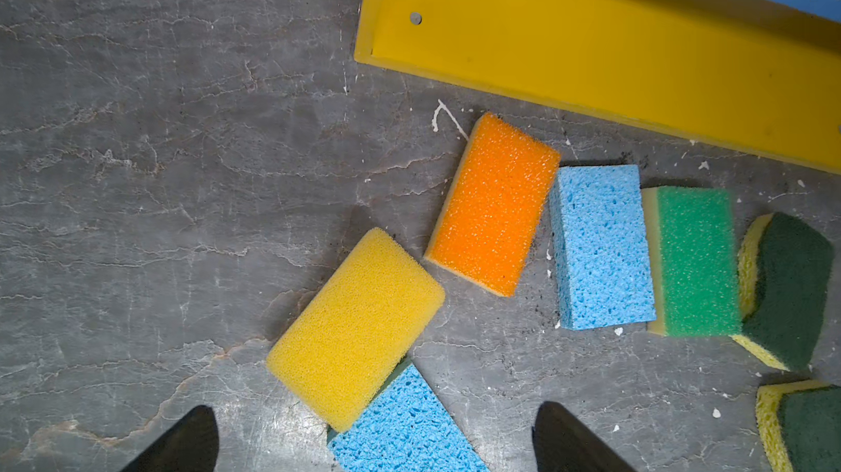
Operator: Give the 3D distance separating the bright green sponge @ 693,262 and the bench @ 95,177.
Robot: 45.6 cm.
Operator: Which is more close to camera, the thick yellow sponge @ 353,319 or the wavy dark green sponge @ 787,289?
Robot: The thick yellow sponge.
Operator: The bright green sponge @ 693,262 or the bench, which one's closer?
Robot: The bench.
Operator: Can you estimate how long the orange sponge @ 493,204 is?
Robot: 11.5 cm.
